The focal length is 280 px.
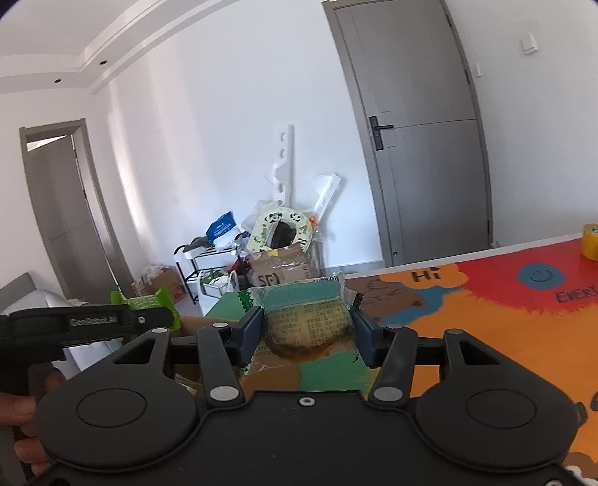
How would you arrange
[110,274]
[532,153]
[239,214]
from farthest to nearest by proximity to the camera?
1. [110,274]
2. [239,214]
3. [532,153]

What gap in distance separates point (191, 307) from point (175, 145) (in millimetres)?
1355

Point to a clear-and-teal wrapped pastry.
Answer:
[308,318]

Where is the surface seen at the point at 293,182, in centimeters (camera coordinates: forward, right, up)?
(191.5, -9.9, 44.6)

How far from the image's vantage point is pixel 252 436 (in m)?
0.044

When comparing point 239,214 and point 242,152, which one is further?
point 239,214

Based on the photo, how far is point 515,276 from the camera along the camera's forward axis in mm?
379

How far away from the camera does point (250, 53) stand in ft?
5.321

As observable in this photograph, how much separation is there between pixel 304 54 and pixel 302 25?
0.806 ft

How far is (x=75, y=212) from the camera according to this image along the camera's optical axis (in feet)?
6.444

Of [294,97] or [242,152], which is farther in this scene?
[242,152]

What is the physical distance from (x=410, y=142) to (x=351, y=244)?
83.3cm

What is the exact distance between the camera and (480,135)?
1.517m

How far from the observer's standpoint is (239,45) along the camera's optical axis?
1.608 m

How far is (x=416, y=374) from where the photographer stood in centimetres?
27.8

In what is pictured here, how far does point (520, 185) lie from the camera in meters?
1.178

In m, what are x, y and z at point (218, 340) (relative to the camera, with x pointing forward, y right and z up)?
(0.084, -0.029, -0.030)

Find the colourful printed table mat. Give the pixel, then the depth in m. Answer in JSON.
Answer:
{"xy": [486, 325], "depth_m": 0.307}

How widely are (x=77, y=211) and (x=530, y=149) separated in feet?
11.288
